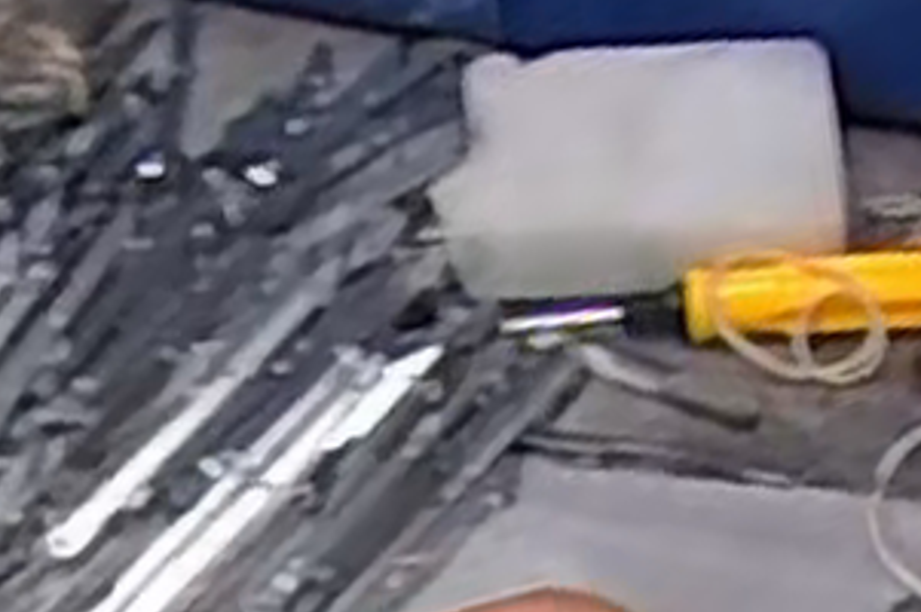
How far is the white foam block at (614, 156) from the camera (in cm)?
54.3
